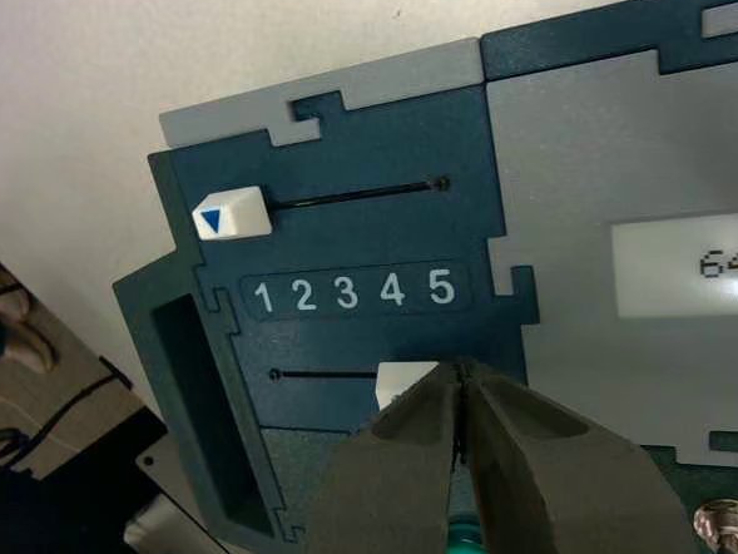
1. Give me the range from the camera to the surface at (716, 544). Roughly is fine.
Roughly 13 cm
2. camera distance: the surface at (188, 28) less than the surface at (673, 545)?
No
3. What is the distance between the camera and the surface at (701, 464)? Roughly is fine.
Roughly 13 cm
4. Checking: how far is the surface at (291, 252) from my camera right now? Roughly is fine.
Roughly 16 cm
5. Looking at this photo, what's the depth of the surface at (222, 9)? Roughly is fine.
Roughly 24 cm
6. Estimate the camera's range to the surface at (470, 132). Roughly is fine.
Roughly 13 cm
